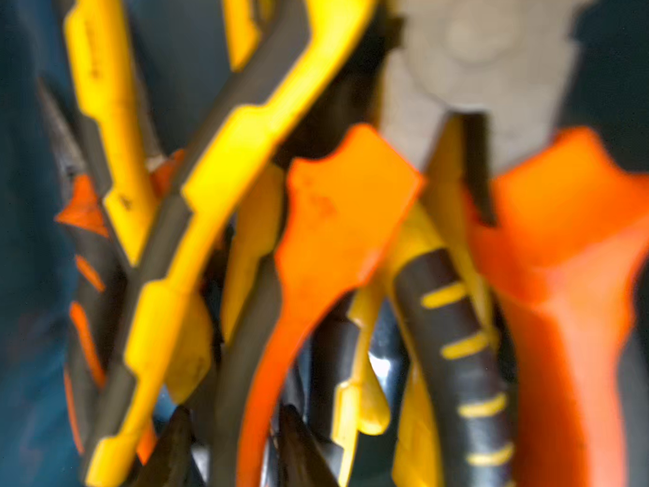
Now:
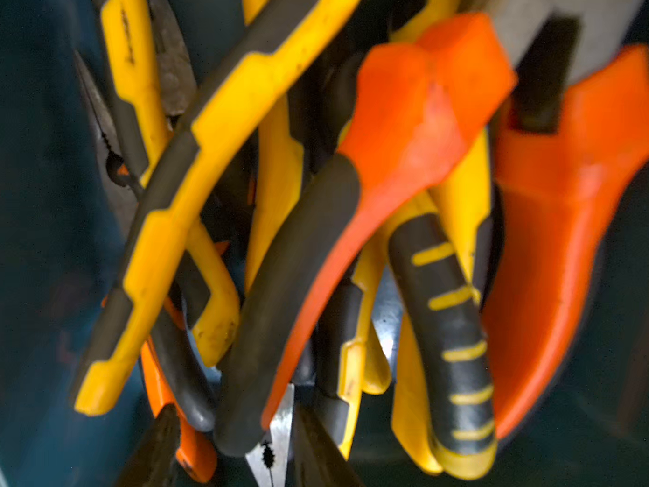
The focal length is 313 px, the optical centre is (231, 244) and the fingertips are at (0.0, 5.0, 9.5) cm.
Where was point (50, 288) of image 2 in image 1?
[8, 331]
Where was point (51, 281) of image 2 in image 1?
[8, 322]
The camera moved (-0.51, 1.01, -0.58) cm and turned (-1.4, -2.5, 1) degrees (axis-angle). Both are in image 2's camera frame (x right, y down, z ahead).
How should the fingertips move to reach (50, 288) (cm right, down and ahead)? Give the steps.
In image 1: (8, 331)
Lens distortion: small
Corrected for the turn = (8, 331) rotated by (1.4, 2.5, -1) degrees = (31, 324)
Parallax in y = 324 - 288 = 36 px
Pixels from centre = 324 - 244 = 80 px
Depth = (focal length · move down - pixels from centre · move ahead) / parallax = (313 · 1.01 - 80 · (-0.58)) / 36 = (316.13 - (-46.4)) / 36 = 362.53 / 36 = 10.1 cm
Right of the camera = (x - centre x) · depth / focal length = (50 - 231) · 10.1 / 313 = -5.8 cm
Down from the camera = (y - centre y) · depth / focal length = (288 - 244) · 10.1 / 313 = 1.4 cm
From the fingertips = (right, down, depth) - fingertips = (-5.8, 1.4, 10.1) - (0.0, 5.0, 9.5) = (-5.8, -3.6, 0.6) cm
If I closed now, would that point be between the fingertips? no
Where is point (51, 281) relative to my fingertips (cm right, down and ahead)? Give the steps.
In image 1: (8, 322)
Lens distortion: small
Corrected for the turn = (8, 322) rotated by (1.4, 2.5, -1) degrees = (30, 315)
Parallax in y = 315 - 281 = 34 px
Pixels from centre = 315 - 244 = 71 px
Depth = (focal length · move down - pixels from centre · move ahead) / parallax = (313 · 1.01 - 71 · (-0.58)) / 34 = (316.13 - (-41.18)) / 34 = 357.31 / 34 = 10.5 cm
Right of the camera = (x - centre x) · depth / focal length = (51 - 231) · 10.5 / 313 = -6.0 cm
Down from the camera = (y - centre y) · depth / focal length = (281 - 244) · 10.5 / 313 = 1.2 cm
From the fingertips = (right, down, depth) - fingertips = (-6.0, 1.2, 10.5) - (0.0, 5.0, 9.5) = (-6.0, -3.8, 1.0) cm
If I closed now, would that point be between the fingertips? no
